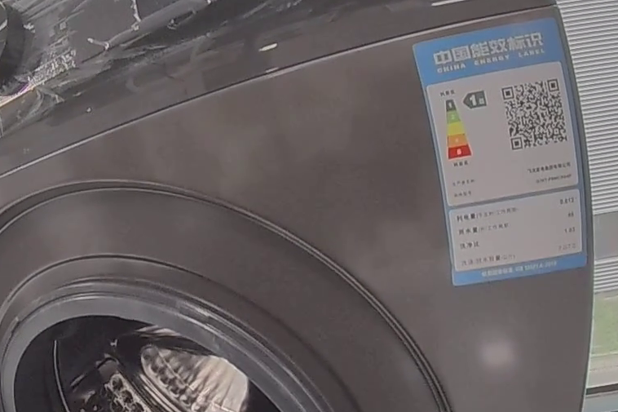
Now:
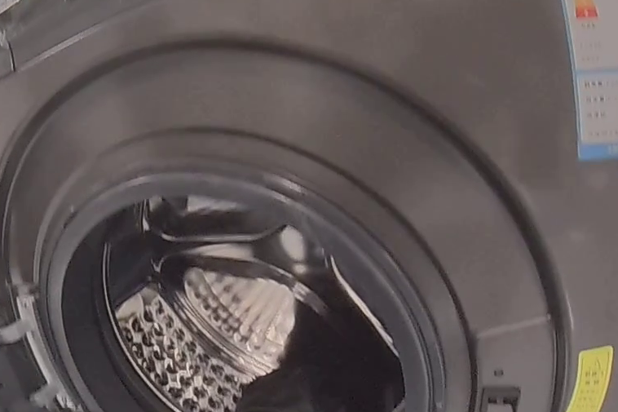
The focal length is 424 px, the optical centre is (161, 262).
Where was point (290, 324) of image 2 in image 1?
[244, 394]
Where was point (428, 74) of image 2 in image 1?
[311, 218]
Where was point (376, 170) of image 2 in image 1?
[273, 297]
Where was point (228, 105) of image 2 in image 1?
[143, 239]
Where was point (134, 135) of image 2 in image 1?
[66, 258]
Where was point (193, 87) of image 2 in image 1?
[113, 222]
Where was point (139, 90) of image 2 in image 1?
[68, 221]
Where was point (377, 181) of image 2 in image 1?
[275, 307]
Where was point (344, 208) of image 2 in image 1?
[248, 329]
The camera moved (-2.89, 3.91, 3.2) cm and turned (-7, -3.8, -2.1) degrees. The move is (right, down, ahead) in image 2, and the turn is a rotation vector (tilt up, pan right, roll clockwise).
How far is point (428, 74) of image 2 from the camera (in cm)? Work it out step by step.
Match in image 1: (311, 218)
Lens distortion: too large to triangulate
Depth ≈ 15.5 cm
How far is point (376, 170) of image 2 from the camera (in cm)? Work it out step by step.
Match in image 1: (273, 297)
Lens distortion: too large to triangulate
Depth ≈ 19.1 cm
